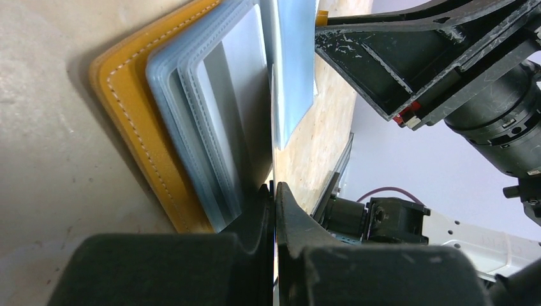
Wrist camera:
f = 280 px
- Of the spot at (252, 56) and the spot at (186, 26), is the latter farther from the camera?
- No.
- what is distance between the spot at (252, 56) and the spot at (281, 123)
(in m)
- 0.049 meters or so.
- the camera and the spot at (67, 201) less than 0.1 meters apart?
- Yes.
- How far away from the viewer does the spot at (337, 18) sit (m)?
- I'd say 0.189 meters.
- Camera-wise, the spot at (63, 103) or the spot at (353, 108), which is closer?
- That would be the spot at (63, 103).
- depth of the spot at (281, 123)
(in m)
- It's about 0.152 meters away.
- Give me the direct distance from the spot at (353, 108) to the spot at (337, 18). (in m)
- ~0.445 meters
